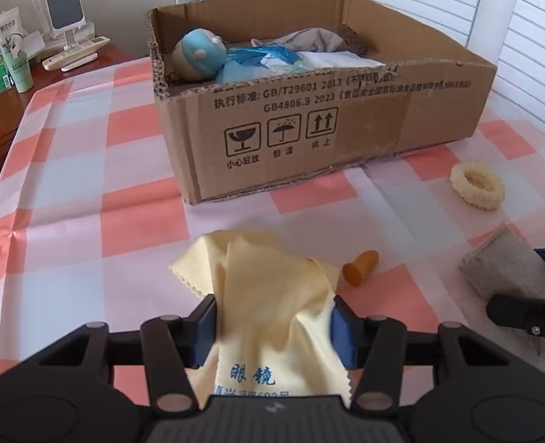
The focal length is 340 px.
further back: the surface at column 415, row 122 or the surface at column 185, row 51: the surface at column 185, row 51
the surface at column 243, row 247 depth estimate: 15.2 cm
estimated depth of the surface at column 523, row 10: 29.1 cm
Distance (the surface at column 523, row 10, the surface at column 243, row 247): 47.2 cm
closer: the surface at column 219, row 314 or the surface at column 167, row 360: the surface at column 167, row 360
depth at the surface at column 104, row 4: 67.3 cm
